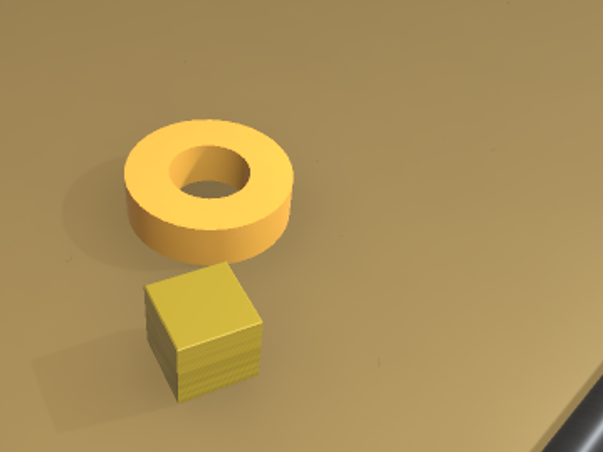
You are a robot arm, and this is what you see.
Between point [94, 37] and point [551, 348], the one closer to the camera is point [551, 348].
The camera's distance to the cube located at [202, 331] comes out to 271 mm.
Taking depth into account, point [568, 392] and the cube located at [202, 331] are 132 mm apart.
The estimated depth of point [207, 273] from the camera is 289 mm.
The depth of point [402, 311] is 324 mm.
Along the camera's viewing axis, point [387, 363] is 305 mm out.
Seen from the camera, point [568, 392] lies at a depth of 303 mm.
